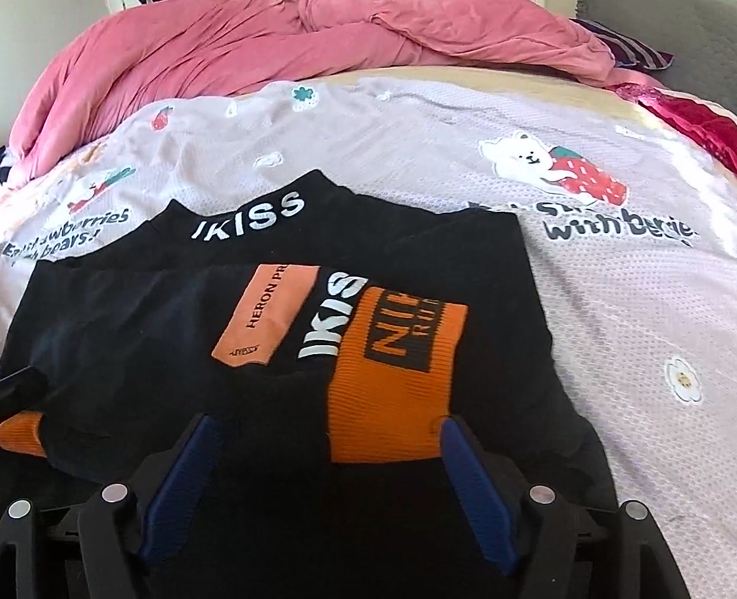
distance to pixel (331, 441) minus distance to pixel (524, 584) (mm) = 90
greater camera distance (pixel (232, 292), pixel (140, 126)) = pixel (140, 126)
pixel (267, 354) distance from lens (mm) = 168
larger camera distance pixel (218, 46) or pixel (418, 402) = pixel (218, 46)
